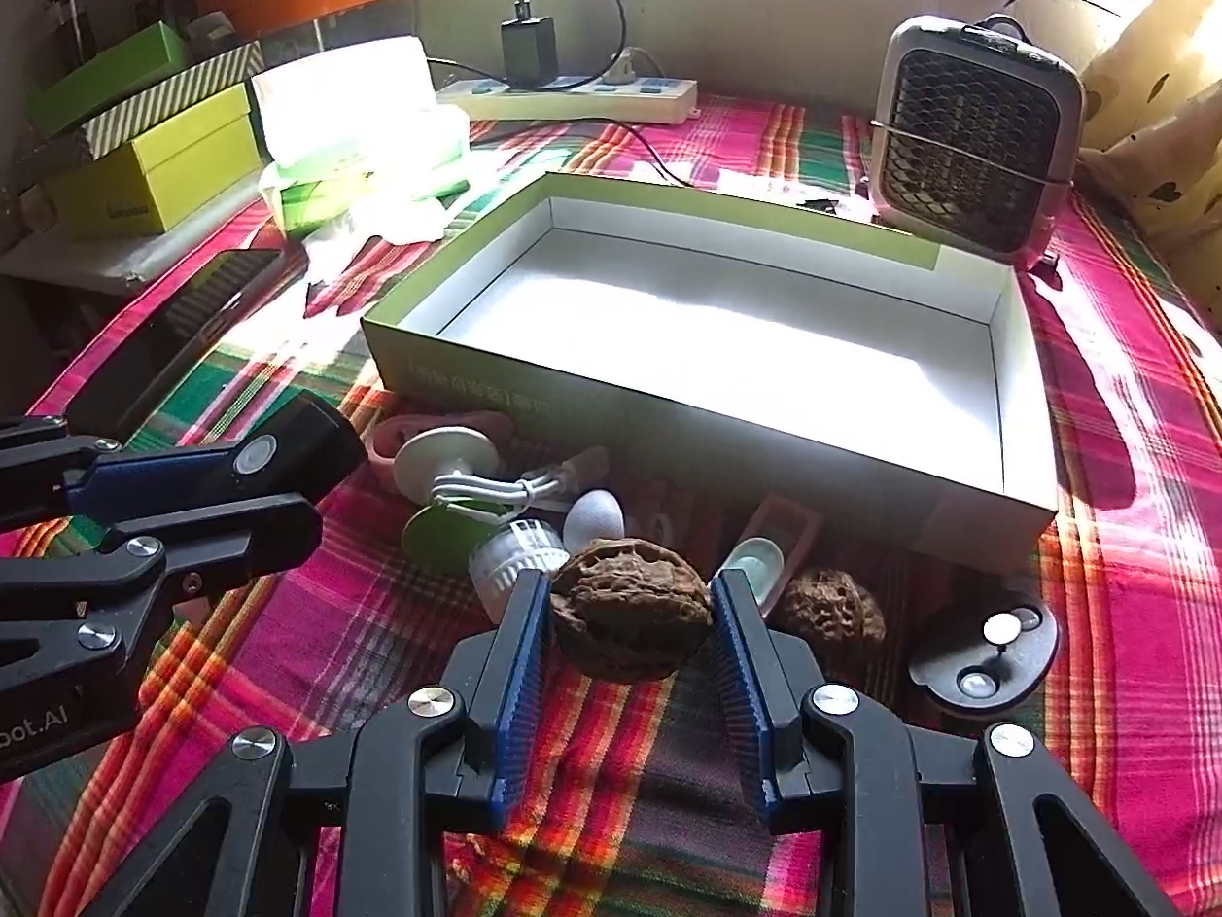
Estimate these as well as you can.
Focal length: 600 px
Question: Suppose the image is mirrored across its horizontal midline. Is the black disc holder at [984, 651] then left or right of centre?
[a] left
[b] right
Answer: b

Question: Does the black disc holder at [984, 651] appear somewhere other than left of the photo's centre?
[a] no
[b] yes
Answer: b

